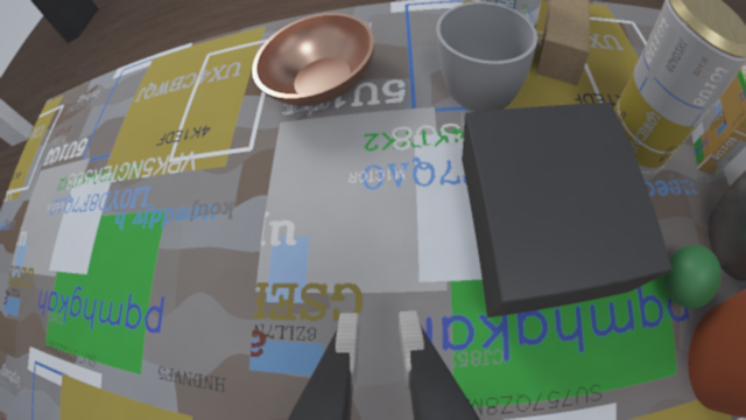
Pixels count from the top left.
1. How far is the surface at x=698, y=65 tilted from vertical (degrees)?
0°
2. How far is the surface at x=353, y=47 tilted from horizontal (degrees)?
44°
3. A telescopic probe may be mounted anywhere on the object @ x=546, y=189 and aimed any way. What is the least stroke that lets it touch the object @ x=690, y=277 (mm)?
21 mm
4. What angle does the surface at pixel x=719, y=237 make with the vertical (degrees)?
10°
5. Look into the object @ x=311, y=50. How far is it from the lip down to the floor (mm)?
32 mm
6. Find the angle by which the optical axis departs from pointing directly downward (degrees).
26°
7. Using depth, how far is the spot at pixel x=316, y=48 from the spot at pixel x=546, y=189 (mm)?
236 mm
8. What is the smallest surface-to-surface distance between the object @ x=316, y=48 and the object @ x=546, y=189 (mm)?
91 mm
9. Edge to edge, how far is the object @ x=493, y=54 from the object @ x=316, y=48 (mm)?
50 mm
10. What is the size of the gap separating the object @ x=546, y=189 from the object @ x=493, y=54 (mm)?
31 mm
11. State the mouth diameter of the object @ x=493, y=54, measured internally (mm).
64 mm
